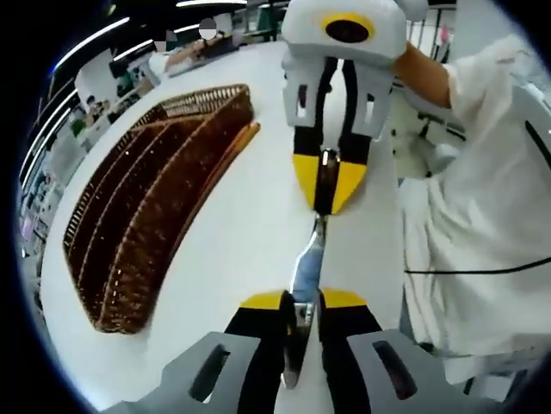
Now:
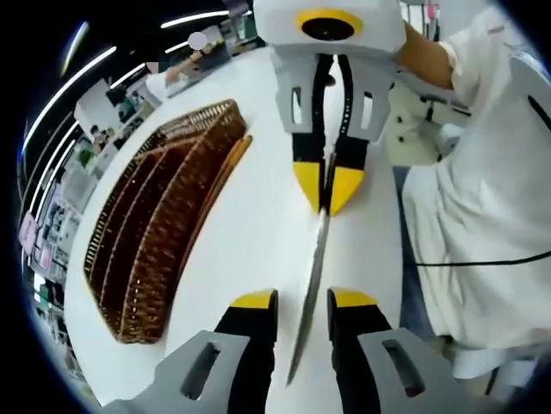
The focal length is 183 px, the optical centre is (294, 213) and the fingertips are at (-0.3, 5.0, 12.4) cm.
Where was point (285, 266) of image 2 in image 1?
[279, 261]
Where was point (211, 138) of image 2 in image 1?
[220, 118]
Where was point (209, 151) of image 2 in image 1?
[215, 131]
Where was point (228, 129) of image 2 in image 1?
[237, 113]
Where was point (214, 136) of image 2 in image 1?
[223, 117]
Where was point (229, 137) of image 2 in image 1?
[237, 121]
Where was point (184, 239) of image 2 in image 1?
[178, 221]
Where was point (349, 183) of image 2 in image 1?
[352, 178]
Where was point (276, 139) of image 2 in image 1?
[284, 130]
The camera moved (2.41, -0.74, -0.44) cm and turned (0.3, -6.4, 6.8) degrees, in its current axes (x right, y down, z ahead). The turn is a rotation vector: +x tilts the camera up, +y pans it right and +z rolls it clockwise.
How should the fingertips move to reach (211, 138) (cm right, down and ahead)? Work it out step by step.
Same point in image 1: (220, 118)
Lens distortion: significant, but it mostly cancels in the depth
Corrected for the turn = (220, 118) rotated by (-0.3, 6.4, -6.8) degrees = (233, 131)
Disparity in x = 233 - 211 = 22 px
Pixels from centre = 233 - 294 = -61 px
Depth = (focal length * move right - pixels from centre * move ahead) / disparity = (183 * 2.41 - (-61) * (-0.44)) / 22 = (441.03 - 26.84) / 22 = 414.19 / 22 = 18.8 cm
Right of the camera ~ -9.8 cm
Down from the camera ~ -8.9 cm
Offset = (right, down, depth) - fingertips = (-9.8, -8.9, 18.8) - (-0.3, 5.0, 12.4) = (-9.5, -13.9, 6.4) cm
Would the fingertips close on that exact spot? no
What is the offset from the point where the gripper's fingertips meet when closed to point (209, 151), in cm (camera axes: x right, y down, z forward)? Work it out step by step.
Same point in image 1: (215, 131)
Lens distortion: significant, but it mostly cancels in the depth
Corrected for the turn = (215, 131) rotated by (-0.3, 6.4, -6.8) degrees = (230, 144)
Disparity in x = 230 - 209 = 21 px
Pixels from centre = 230 - 294 = -64 px
Depth = (focal length * move right - pixels from centre * move ahead) / disparity = (183 * 2.41 - (-64) * (-0.44)) / 21 = (441.03 - 28.16) / 21 = 412.87 / 21 = 19.7 cm
Right of the camera ~ -10.3 cm
Down from the camera ~ -7.5 cm
Offset = (right, down, depth) - fingertips = (-10.3, -7.5, 19.7) - (-0.3, 5.0, 12.4) = (-10.0, -12.5, 7.3) cm
Would the fingertips close on that exact spot? no
